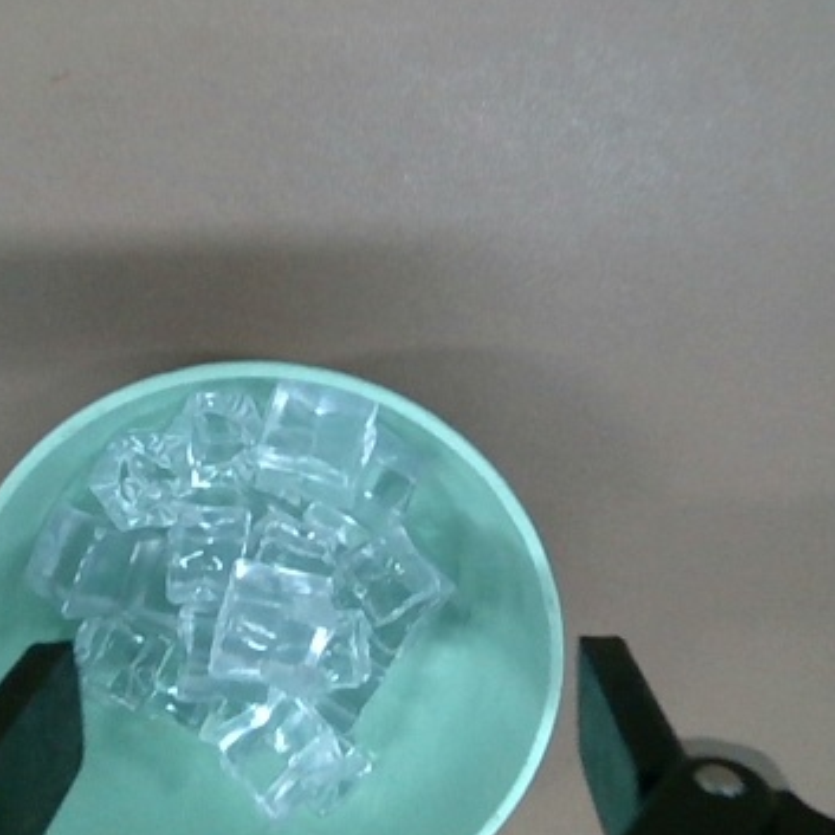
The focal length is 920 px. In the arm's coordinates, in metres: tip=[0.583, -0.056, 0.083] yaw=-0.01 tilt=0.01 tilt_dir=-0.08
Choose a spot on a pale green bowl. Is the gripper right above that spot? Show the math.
Pale green bowl: at (154, 821)
Going straight down, the gripper lands at: (340, 537)
Gap right in the image ≈ -0.048 m
Gap up in the image ≈ -0.071 m
Image right, in the arm's axes = (cos(yaw), sin(yaw)) = (cos(-0.01), sin(-0.01)) = (1.000, -0.010)
Image up, in the arm's axes = (-sin(yaw), cos(yaw)) = (0.010, 1.000)
Move = gap right · image right + gap up · image up = -0.048 · (1.000, -0.010) + (-0.071) · (0.010, 1.000) = (-0.049, -0.071) m
New position = tip + move = (0.583, -0.056) + (-0.049, -0.071) = (0.534, -0.127) m
Distance to move = √((-0.049)² + (-0.071)²) = 0.086 m
Lined up (within 0.02 m)? 0.086 ≥ 0.02, so no
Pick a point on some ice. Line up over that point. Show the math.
Ice: at (318, 438)
Going straight down, the gripper lands at: (340, 537)
Gap right in the image ≈ -0.004 m
Gap up in the image ≈ 0.028 m
Image right, in the arm's axes = (cos(yaw), sin(yaw)) = (cos(-0.01), sin(-0.01)) = (1.000, -0.010)
Image up, in the arm's axes = (-sin(yaw), cos(yaw)) = (0.010, 1.000)
Move = gap right · image right + gap up · image up = -0.004 · (1.000, -0.010) + 0.028 · (0.010, 1.000) = (-0.004, 0.028) m
New position = tip + move = (0.583, -0.056) + (-0.004, 0.028) = (0.579, -0.028) m
Distance to move = √((-0.004)² + 0.028²) = 0.028 m
Already lined up (within 0.02 m)? 0.028 ≥ 0.02, so no
